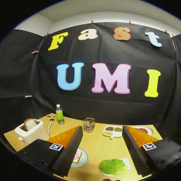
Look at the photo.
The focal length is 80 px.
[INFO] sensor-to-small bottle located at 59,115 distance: 67.7 centimeters
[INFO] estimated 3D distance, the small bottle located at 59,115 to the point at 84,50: 76.2 centimeters
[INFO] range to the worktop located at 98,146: 39.5 centimeters
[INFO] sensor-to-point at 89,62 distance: 77.0 centimeters
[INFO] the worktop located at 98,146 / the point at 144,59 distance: 91.9 centimeters
